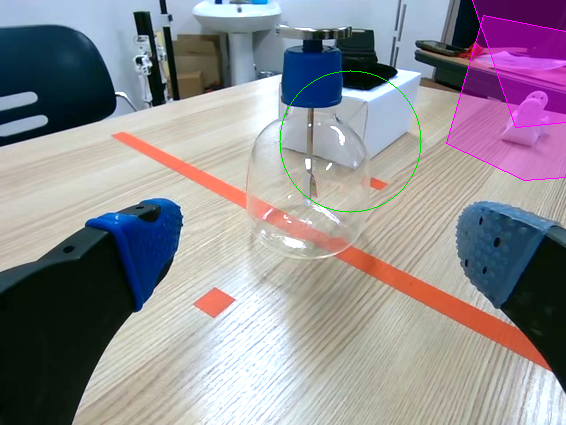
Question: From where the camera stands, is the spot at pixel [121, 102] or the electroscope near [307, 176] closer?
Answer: the electroscope near [307, 176]

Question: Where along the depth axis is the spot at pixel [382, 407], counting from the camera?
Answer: 182 millimeters

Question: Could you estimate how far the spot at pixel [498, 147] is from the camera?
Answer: 452 millimeters

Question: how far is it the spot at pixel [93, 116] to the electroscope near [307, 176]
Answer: 913 millimeters

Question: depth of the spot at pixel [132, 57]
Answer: 1828 millimeters

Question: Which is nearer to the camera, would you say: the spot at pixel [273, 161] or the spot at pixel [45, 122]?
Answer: the spot at pixel [273, 161]

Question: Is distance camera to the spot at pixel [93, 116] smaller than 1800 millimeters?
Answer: yep

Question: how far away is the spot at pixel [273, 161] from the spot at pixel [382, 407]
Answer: 154 millimeters

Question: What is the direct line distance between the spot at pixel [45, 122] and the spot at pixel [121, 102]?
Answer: 918 millimeters

